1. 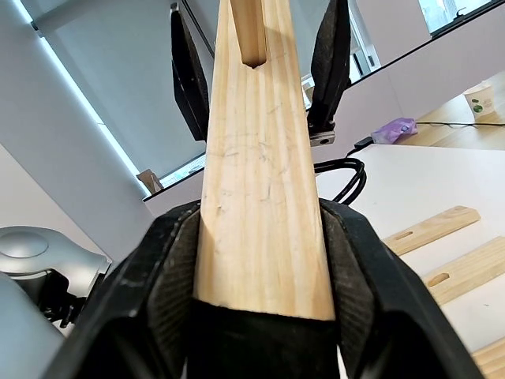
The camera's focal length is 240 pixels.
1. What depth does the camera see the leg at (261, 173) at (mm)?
88
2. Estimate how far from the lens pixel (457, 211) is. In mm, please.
414
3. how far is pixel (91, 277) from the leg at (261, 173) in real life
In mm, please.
303
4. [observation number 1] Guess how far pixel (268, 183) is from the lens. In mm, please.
85
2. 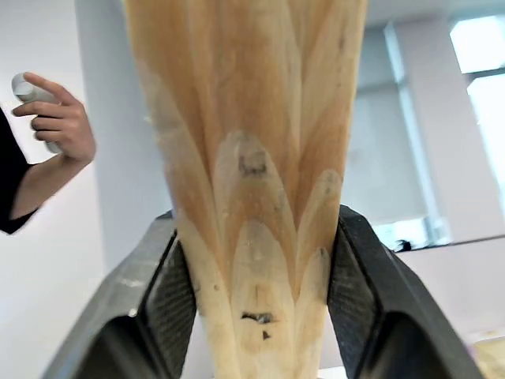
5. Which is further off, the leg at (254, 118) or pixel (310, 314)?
pixel (310, 314)
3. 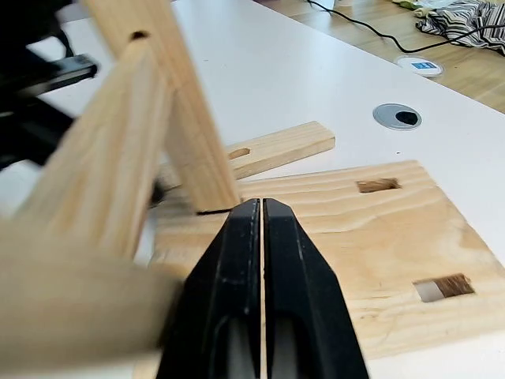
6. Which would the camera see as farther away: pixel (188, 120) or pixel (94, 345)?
pixel (188, 120)
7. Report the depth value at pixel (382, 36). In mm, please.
556
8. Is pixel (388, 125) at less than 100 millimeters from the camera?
nope
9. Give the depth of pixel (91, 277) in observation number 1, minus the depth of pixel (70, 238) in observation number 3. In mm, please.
223
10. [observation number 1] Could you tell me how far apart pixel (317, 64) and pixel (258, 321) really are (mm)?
127
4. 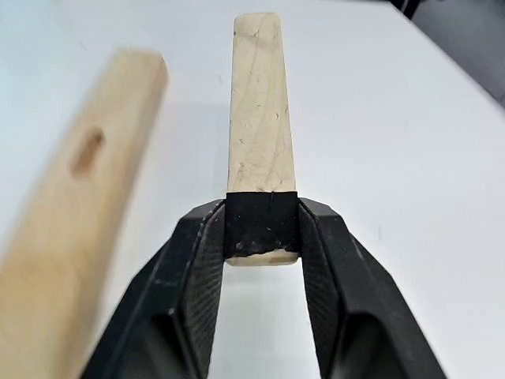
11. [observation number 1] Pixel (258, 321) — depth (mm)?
67
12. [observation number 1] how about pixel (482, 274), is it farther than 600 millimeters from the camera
nope
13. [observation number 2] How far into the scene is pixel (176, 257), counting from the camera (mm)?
62
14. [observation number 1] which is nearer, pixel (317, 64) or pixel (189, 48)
pixel (189, 48)
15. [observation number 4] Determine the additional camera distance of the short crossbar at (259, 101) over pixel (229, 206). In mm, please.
28
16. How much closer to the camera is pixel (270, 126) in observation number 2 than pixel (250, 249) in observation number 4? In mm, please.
33
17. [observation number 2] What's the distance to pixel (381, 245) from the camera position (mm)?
62
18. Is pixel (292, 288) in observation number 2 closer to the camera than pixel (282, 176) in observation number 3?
yep
